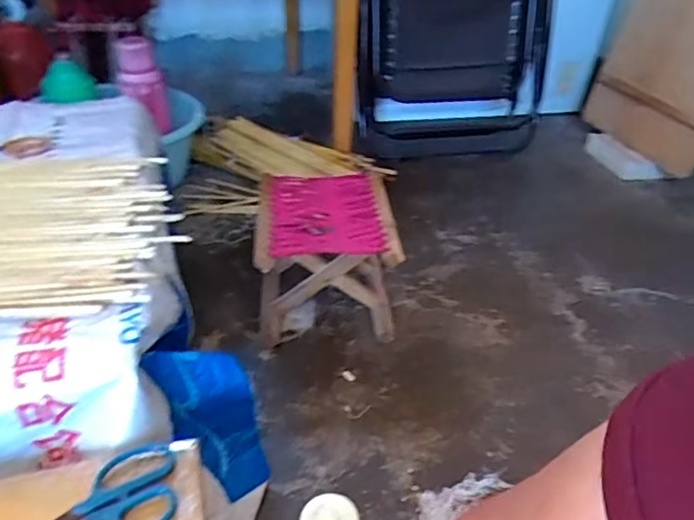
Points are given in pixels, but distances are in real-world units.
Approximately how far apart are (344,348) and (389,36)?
3.124ft

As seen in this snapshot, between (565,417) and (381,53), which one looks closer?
(565,417)

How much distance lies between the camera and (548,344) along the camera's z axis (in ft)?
3.616

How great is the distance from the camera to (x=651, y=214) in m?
1.575

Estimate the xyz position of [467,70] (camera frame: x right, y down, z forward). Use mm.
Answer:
(383, -602, 1765)

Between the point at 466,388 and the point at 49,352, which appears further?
the point at 466,388

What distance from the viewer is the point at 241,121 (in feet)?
5.276

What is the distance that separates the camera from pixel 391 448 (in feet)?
2.987

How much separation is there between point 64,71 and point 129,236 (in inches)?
29.35

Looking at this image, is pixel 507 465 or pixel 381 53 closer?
pixel 507 465

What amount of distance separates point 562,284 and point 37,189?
1068 millimetres

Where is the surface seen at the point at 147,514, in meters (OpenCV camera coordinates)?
(-0.194, 0.248, 0.541)

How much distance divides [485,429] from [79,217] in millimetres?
735

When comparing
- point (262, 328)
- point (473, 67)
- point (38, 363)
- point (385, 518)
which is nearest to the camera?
point (38, 363)

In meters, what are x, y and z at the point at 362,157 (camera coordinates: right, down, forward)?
(0.043, -0.281, 1.523)

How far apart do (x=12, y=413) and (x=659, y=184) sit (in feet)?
5.468

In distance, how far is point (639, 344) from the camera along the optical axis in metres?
1.119

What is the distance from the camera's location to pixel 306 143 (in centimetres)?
153.0

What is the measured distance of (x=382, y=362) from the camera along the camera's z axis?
3.451 ft

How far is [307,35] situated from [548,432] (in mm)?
1751

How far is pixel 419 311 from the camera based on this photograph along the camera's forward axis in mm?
1160

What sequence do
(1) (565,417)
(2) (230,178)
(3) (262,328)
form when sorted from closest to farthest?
1. (1) (565,417)
2. (3) (262,328)
3. (2) (230,178)

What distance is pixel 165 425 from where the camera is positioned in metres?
0.702
